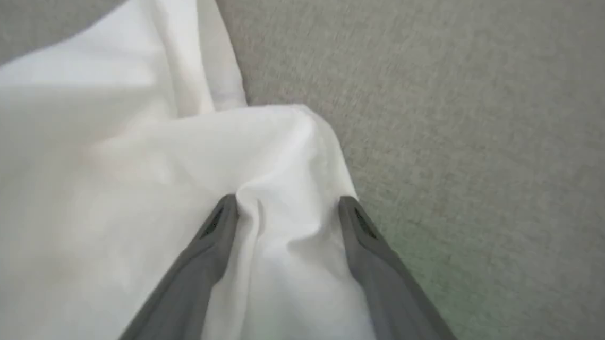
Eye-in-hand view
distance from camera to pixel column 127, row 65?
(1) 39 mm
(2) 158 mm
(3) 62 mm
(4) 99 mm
(4)
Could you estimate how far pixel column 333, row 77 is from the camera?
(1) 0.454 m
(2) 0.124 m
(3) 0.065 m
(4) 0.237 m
(2)
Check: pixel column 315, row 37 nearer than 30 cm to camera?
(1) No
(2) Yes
(2)
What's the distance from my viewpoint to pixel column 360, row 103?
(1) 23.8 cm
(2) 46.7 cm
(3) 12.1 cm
(3)
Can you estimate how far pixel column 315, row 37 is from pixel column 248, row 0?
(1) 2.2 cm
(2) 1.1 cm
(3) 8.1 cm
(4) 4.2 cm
(4)
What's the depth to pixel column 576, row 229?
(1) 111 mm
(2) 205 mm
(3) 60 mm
(1)
